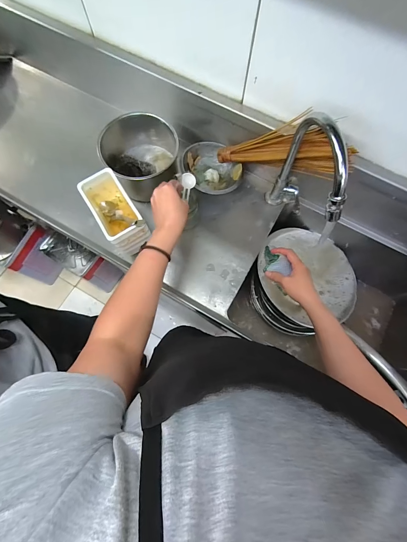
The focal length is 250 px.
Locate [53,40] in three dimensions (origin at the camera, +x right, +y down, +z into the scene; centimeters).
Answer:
(-44.0, -67.7, 74.6)

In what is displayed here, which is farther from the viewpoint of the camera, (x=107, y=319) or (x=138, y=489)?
(x=107, y=319)

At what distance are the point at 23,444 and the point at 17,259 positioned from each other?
1264 millimetres

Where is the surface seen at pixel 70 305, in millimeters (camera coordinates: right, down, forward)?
(-740, 191, 1410)

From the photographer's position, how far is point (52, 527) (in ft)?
0.351

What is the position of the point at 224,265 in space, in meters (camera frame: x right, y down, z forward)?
(0.049, -0.013, 0.601)

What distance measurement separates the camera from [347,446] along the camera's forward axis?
0.611ft

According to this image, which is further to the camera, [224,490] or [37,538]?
[224,490]

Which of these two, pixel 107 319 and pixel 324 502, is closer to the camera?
pixel 324 502

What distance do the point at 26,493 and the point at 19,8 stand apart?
1.004m

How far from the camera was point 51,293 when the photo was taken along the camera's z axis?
1.402 meters

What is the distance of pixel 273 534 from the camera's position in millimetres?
134

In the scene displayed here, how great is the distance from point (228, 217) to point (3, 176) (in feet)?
1.992

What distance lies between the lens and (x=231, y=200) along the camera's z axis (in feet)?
2.124

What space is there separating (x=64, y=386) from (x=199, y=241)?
1.496 feet

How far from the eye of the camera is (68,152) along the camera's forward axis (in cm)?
72.2

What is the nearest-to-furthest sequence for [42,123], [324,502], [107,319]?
[324,502], [107,319], [42,123]

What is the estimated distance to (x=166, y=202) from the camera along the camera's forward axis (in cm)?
44.3

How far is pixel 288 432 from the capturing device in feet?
0.594

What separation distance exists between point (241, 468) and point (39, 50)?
113.4cm

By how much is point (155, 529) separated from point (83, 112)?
92.9cm

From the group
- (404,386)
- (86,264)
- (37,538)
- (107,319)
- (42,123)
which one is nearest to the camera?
(37,538)

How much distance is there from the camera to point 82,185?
1.607ft
